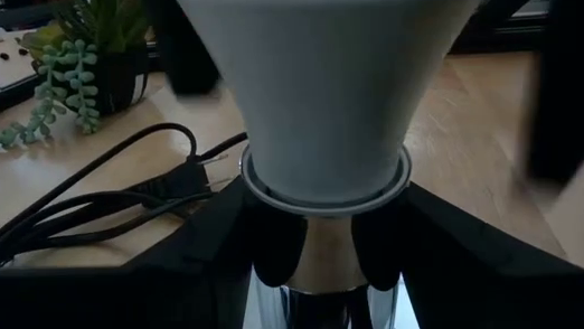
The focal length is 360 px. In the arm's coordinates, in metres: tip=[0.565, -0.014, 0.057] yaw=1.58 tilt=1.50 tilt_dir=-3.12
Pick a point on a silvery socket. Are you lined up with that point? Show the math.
Silvery socket: at (326, 308)
Where the gripper would land, going straight down: (335, 318)
Offset right in the picture ~ -0.002 m
Offset up in the picture ~ -0.029 m (measured parallel to the ground, though from here the point appears above the landing spot)
Picture right, in the arm's axes = (cos(yaw), sin(yaw)) = (cos(1.58), sin(1.58)) = (-0.009, 1.000)
Picture up, in the arm's axes = (-sin(yaw), cos(yaw)) = (-1.000, -0.009)
Move = offset right * picture right + offset up * picture up = -0.002 * (-0.009, 1.000) + (-0.029) * (-1.000, -0.009) = (0.029, -0.002) m
Target = tip + move = (0.565, -0.014) + (0.029, -0.002) = (0.594, -0.016) m
Distance to move = sqrt(0.029**2 + (-0.002)**2) = 0.029 m
Lined up (within 0.02 m)? 0.029 >= 0.02, so no
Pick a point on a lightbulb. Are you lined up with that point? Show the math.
Lightbulb: at (325, 63)
Where the gripper would land, going straight down: (335, 318)
Offset right in the picture ~ 0.001 m
Offset up in the picture ~ -0.037 m (measured parallel to the ground, though from here the point appears above the landing spot)
Picture right, in the arm's axes = (cos(yaw), sin(yaw)) = (cos(1.58), sin(1.58)) = (-0.009, 1.000)
Picture up, in the arm's axes = (-sin(yaw), cos(yaw)) = (-1.000, -0.009)
Move = offset right * picture right + offset up * picture up = 0.001 * (-0.009, 1.000) + (-0.037) * (-1.000, -0.009) = (0.037, 0.001) m
Target = tip + move = (0.565, -0.014) + (0.037, 0.001) = (0.602, -0.013) m
Distance to move = sqrt(0.037**2 + 0.001**2) = 0.037 m
Lined up (within 0.02 m)? 0.037 >= 0.02, so no
